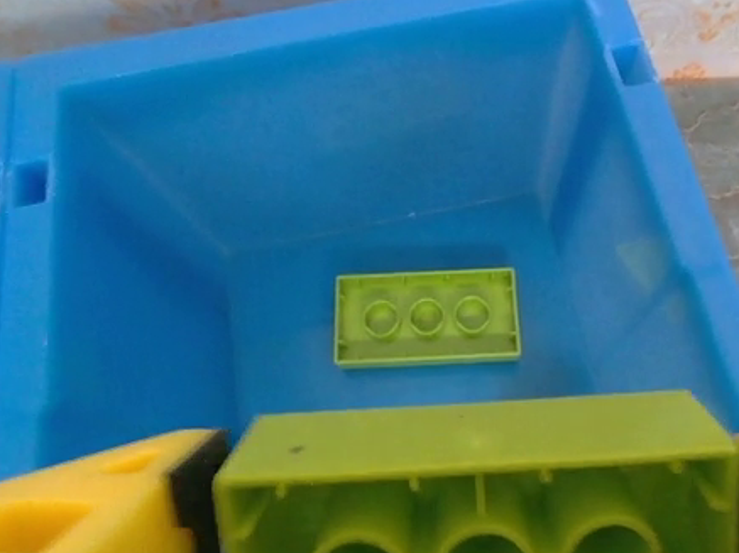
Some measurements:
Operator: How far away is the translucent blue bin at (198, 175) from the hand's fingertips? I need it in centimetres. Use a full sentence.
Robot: The separation between the fingertips and the translucent blue bin at (198, 175) measures 14.7 cm.
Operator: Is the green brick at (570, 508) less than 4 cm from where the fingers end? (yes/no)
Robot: Yes.
